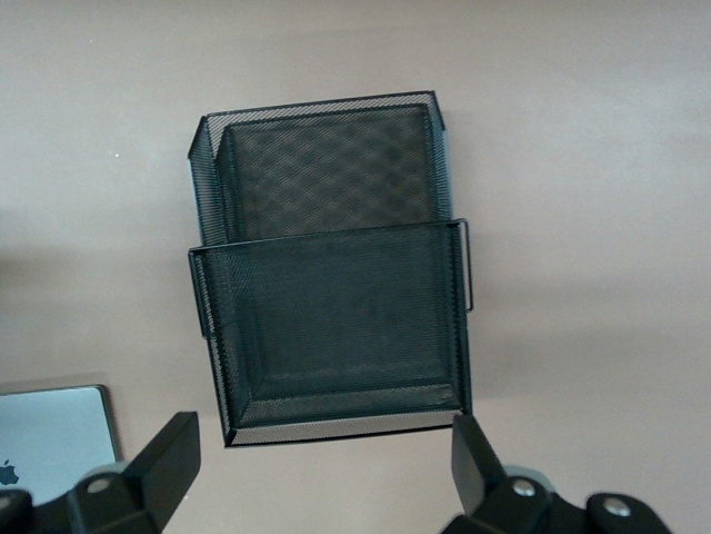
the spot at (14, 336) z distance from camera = 56.6 centimetres
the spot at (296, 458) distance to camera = 58.9 centimetres
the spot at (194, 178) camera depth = 40.9 centimetres
